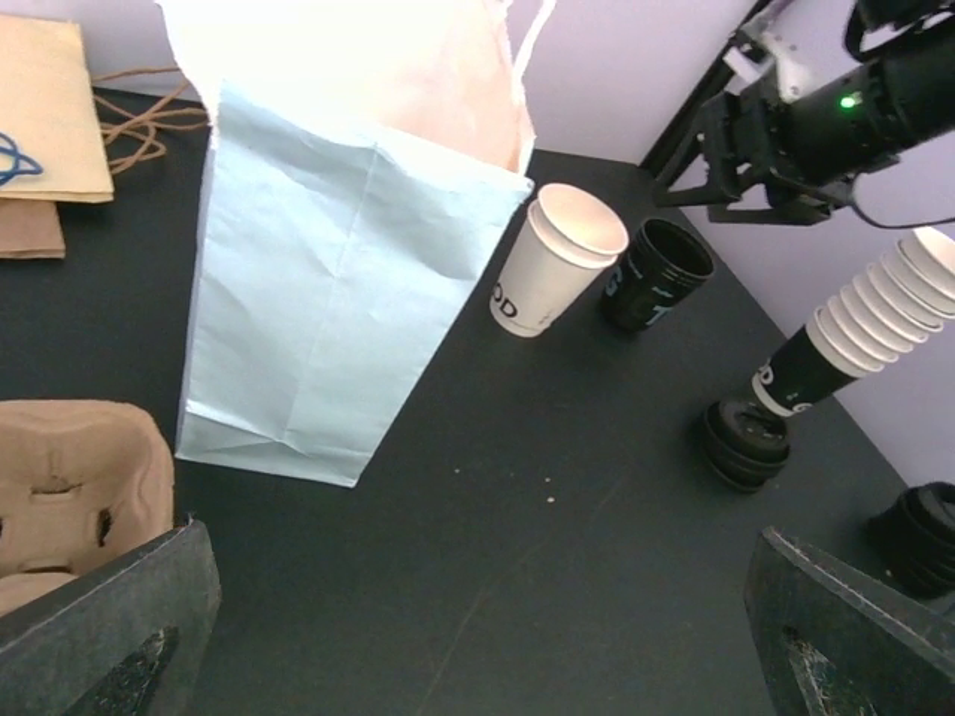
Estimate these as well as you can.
<question>If the brown cardboard cup carrier were exchanged with the cream-white paper coffee cup, would the brown cardboard cup carrier have to travel leftward in the camera's view? Return JSON.</question>
<answer>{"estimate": "no"}</answer>
<question>Would a gripper nudging the brown cardboard cup carrier straight to the image's closest side edge push it right or left? Return JSON.</question>
<answer>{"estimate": "left"}</answer>
